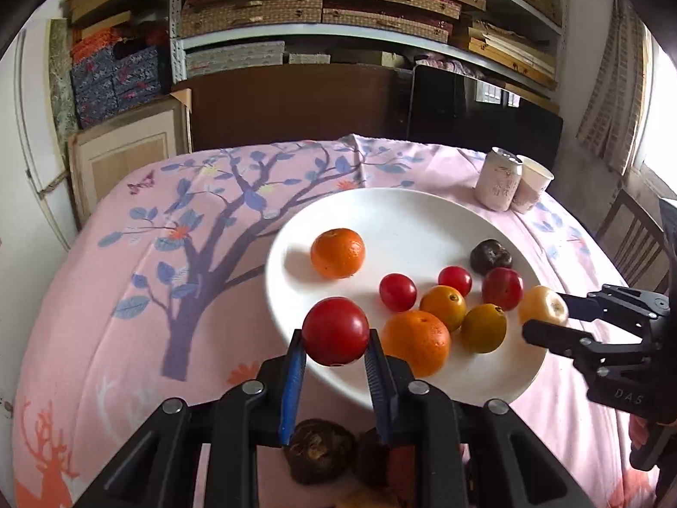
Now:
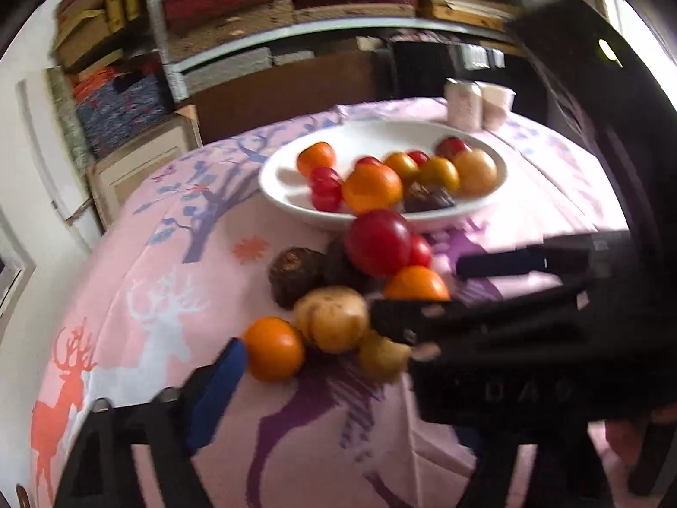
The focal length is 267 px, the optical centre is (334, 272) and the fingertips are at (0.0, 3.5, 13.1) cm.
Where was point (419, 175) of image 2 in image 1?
[467, 322]
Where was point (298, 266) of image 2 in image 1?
[324, 453]
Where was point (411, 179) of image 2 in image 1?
[457, 326]
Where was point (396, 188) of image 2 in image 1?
[445, 351]
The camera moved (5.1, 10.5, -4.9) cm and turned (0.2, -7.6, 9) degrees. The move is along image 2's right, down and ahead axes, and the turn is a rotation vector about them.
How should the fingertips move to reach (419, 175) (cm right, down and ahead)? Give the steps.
Match in image 1: (467, 322)
Lens distortion: too large to triangulate
Depth ≈ 20.9 cm
Right of the camera ≈ 7.3 cm
Down from the camera ≈ -8.3 cm
From the fingertips = (right, down, depth) − fingertips = (7.3, -8.3, 20.9) − (0.0, 3.5, 13.1) = (7.3, -11.8, 7.8) cm
If I closed now, would that point be between the fingertips? no
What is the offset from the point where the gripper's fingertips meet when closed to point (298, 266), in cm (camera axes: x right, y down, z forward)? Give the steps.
Match in image 1: (324, 453)
Lens distortion: too large to triangulate
Depth ≈ 17.1 cm
Right of the camera = (x − centre x) × depth ÷ focal length = (298 − 334) × 17.1 ÷ 267 = -2.3 cm
Down from the camera = (y − centre y) × depth ÷ focal length = (266 − 272) × 17.1 ÷ 267 = -0.4 cm
From the fingertips = (right, down, depth) − fingertips = (-2.3, -0.4, 17.1) − (0.0, 3.5, 13.1) = (-2.3, -3.9, 4.0) cm
If I closed now, would that point be between the fingertips? no
